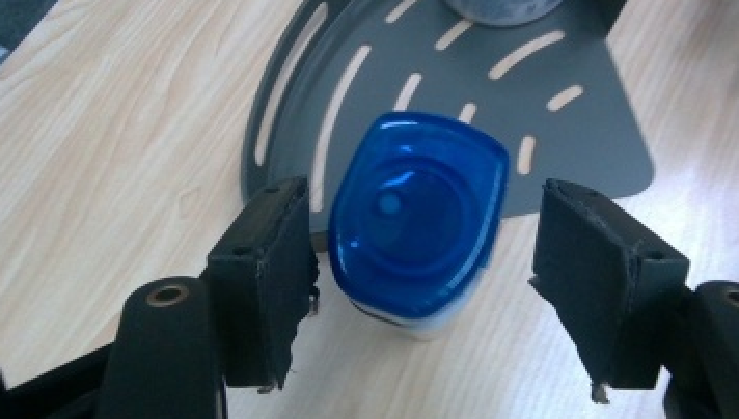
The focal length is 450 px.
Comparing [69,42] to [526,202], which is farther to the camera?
[69,42]

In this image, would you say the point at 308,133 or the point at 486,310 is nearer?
the point at 486,310

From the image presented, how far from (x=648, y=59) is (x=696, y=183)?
8.2 cm

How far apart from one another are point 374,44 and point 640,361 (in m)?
0.259

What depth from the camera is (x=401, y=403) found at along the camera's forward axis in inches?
9.07

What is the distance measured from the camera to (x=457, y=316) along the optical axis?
23.9 centimetres

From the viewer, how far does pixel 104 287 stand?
0.886 feet

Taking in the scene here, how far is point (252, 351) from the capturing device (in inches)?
3.05

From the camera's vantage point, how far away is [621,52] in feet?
0.885

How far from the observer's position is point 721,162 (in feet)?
0.798

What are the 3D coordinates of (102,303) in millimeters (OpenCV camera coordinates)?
(-155, 55, 267)

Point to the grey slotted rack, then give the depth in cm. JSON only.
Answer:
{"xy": [567, 104], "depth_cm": 26.4}

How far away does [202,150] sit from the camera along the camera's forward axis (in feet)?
0.947

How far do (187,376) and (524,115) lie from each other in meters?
0.252

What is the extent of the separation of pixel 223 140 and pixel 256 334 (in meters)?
0.234

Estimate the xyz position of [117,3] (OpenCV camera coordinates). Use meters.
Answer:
(-0.188, -0.154, 0.335)

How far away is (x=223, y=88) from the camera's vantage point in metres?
0.300
